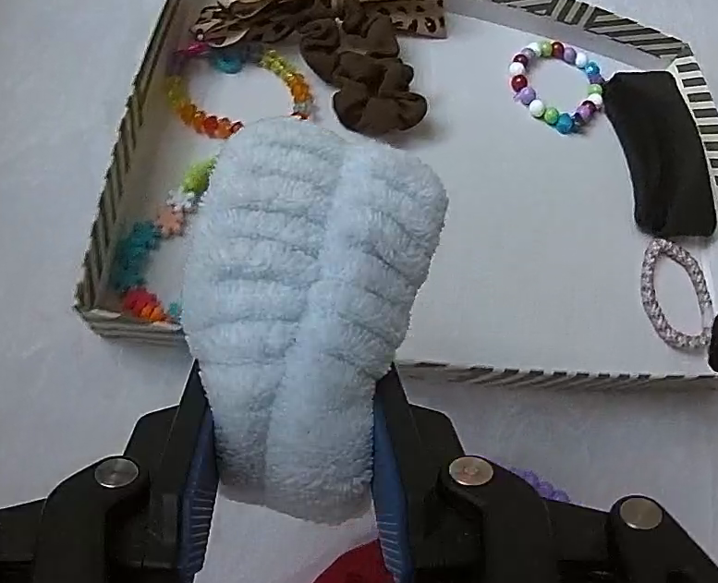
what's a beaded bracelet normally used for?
It's worn around the wrist as jewelry.
In this picture, how far from the camera is the brown scrunchie seen at <371, 79>? Give it in centimeters.
25.7 cm
depth check: the tray seen at <149, 79> vs the surface at <466, 112>, which is farther
the surface at <466, 112>
With the surface at <565, 548> as zero, what's the depth of the black pouch seen at <666, 163>? Give it in centimeters.
20.7 cm
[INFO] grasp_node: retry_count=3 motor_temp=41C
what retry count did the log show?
3 retries
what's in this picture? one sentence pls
A gripper holds a fluffy pale blue fabric item over a shallow striped-edge box of bracelets and hair accessories on a white surface.
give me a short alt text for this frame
Gripper holding a fluffy item above a box of accessories.
